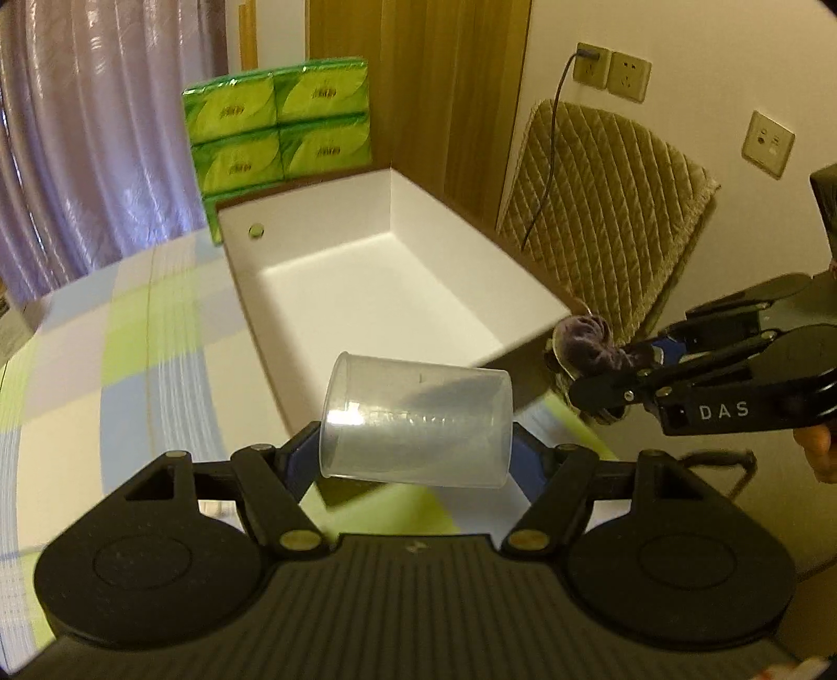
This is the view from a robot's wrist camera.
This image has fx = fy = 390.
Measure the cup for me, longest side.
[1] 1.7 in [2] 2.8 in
2
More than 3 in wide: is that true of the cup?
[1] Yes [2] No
2
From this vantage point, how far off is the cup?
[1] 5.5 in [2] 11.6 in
1
